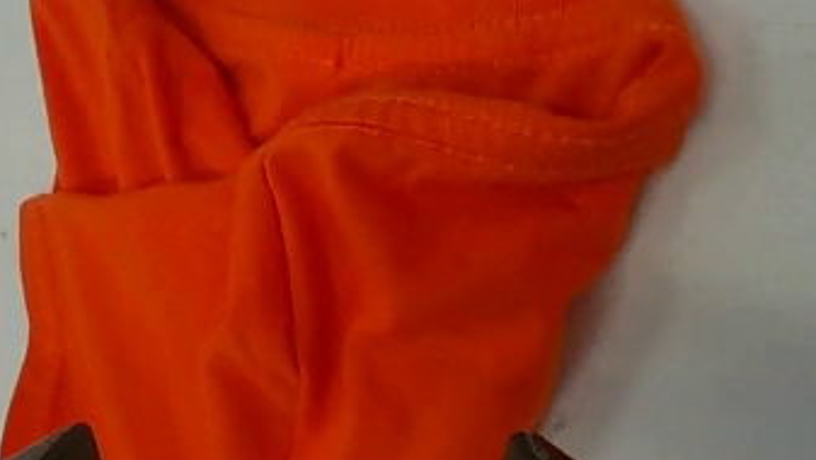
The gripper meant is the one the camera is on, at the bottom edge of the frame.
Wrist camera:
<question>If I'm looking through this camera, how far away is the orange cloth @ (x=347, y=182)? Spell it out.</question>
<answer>eight inches</answer>
